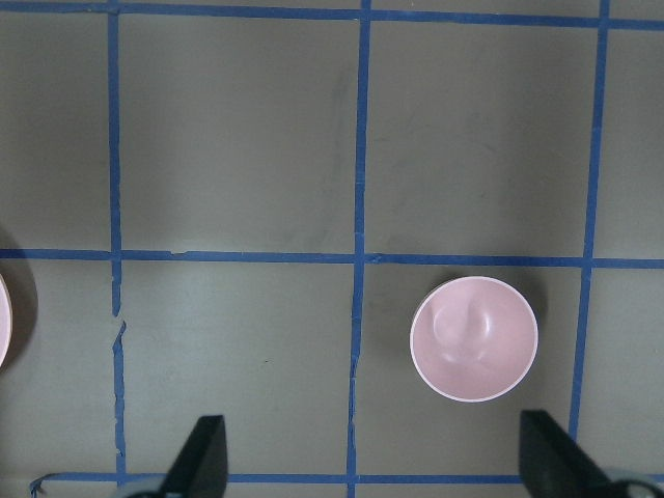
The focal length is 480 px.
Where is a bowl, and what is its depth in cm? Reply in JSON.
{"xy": [474, 337], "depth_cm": 49.6}
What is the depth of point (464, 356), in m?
0.495
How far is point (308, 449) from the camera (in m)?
0.507
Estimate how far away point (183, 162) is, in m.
0.471
